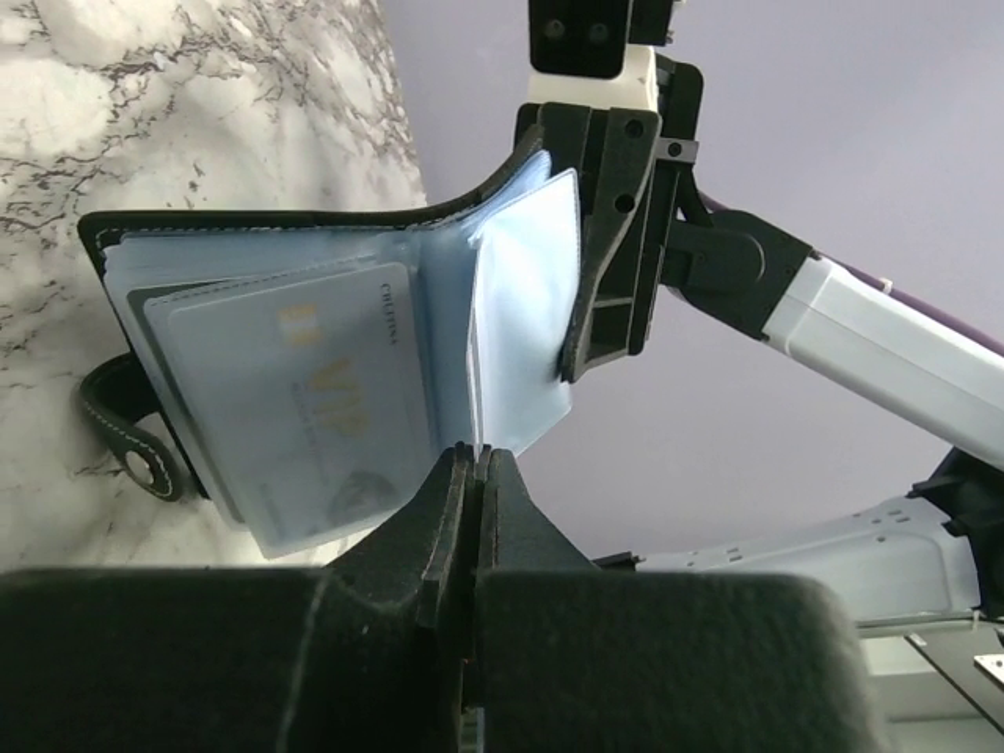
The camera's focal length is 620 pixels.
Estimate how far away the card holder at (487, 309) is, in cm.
17.6
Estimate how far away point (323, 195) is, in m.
0.35
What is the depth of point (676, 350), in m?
0.66
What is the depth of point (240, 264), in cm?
13.7
